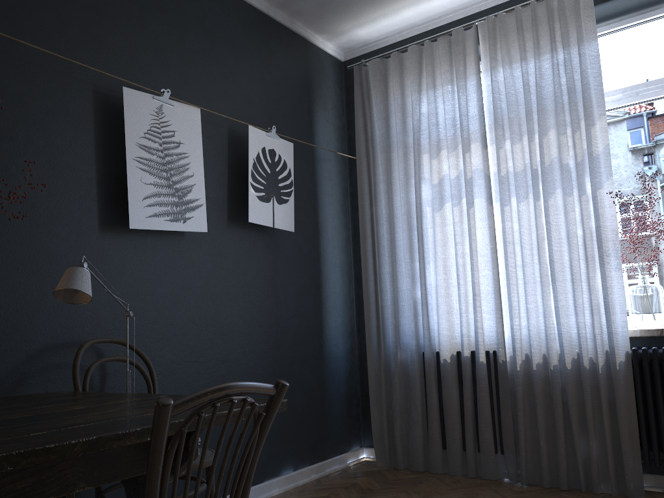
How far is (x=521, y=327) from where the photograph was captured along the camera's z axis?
130 inches

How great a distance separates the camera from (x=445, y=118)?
3.69 m

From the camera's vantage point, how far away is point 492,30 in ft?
11.5

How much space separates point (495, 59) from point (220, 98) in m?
1.67

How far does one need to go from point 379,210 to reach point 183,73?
1573 mm

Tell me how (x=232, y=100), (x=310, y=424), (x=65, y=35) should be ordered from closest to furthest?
(x=65, y=35)
(x=232, y=100)
(x=310, y=424)

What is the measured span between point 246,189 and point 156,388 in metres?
1.33

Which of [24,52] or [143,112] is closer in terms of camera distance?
[24,52]

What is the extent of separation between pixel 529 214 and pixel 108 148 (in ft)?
7.49

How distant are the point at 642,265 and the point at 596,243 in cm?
31

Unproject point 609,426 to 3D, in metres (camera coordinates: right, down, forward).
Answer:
(1.44, 0.87, 2.97)

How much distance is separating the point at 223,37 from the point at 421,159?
145 centimetres

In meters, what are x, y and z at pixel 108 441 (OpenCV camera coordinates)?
(-0.44, 0.36, 1.13)

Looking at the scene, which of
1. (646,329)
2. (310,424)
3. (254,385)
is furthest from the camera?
(310,424)

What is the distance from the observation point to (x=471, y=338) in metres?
3.52

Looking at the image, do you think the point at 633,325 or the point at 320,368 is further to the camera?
the point at 320,368

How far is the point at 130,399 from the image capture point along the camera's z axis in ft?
5.79

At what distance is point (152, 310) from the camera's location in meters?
2.75

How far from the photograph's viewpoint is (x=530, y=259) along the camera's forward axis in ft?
10.8

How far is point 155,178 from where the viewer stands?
2724 mm

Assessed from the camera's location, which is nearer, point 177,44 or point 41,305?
point 41,305

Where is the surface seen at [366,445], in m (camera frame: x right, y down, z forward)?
(0.24, 1.31, 4.04)

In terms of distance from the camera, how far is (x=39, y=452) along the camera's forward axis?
3.34ft
